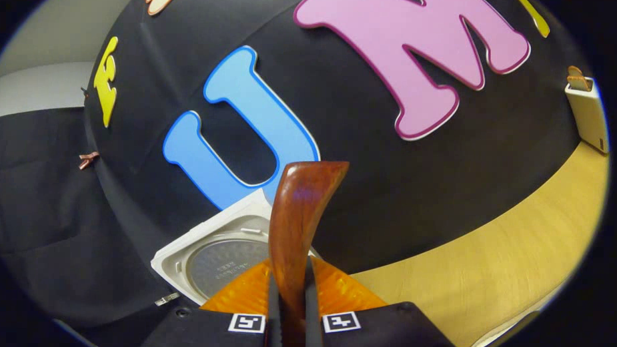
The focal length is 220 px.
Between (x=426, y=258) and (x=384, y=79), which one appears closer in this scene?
(x=384, y=79)

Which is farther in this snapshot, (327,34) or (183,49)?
(183,49)

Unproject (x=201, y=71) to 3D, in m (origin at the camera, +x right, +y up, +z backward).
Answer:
(-0.203, 0.223, -0.332)

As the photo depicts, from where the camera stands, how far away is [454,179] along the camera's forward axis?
343 mm

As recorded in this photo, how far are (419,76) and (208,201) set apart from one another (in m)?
0.50

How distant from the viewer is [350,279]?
0.11 m

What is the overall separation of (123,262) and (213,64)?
0.80 m

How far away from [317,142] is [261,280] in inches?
10.88

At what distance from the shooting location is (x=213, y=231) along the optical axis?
0.23m

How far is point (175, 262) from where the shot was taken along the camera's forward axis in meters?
0.23

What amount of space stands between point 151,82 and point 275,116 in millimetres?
347

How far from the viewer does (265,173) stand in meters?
0.39

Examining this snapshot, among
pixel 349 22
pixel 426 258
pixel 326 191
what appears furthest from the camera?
pixel 426 258

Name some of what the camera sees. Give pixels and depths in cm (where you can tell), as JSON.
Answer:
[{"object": "white toaster", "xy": [587, 109]}, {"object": "raised lid", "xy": [220, 253], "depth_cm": 24.6}, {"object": "table", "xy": [490, 263]}]

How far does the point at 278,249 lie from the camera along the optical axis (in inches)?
3.84

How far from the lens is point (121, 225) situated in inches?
22.25

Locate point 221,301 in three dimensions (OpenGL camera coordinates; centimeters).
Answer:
(-4.0, -7.2, -8.1)

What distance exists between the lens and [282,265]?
98 mm
